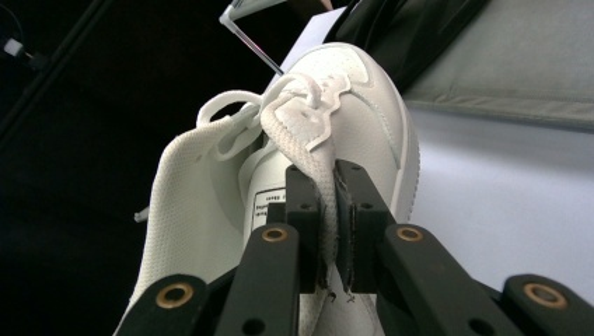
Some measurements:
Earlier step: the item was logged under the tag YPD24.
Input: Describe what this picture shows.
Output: A robot gripper with black fingers is holding part of a white lace-up shoe, with a pale surface on the right and a dark area on the left.
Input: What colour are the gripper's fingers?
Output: The gripper's fingers are black.
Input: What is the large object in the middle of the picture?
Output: It is a sneaker.
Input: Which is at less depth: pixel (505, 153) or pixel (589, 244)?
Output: Pixel (589, 244)
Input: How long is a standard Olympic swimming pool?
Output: A standard Olympic swimming pool is 50 metres long.
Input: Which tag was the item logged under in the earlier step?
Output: The item was logged under the tag YPD24.
